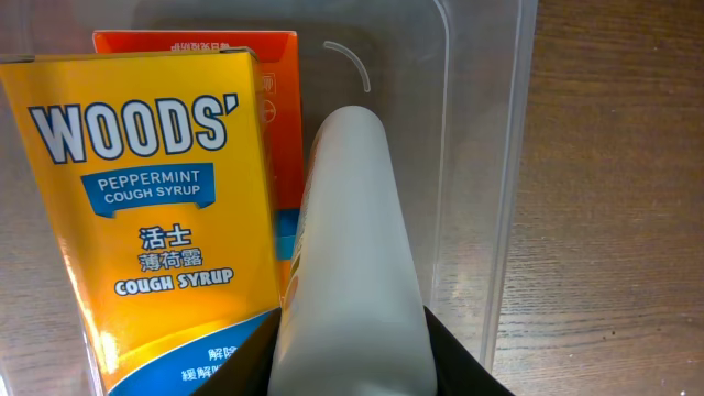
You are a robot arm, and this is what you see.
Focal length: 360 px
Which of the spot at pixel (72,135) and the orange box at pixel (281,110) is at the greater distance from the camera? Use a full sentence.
For the spot at pixel (72,135) versus the orange box at pixel (281,110), the deeper object is the orange box at pixel (281,110).

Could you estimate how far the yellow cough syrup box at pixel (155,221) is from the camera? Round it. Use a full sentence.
In this image, the depth of the yellow cough syrup box at pixel (155,221) is roughly 9 cm.

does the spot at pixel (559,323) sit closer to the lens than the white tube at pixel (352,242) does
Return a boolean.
False

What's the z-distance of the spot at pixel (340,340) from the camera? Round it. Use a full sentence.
The estimated depth of the spot at pixel (340,340) from the camera is 6 cm.

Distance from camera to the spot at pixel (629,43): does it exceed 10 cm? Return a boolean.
True

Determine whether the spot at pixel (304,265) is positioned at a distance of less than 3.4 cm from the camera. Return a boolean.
False

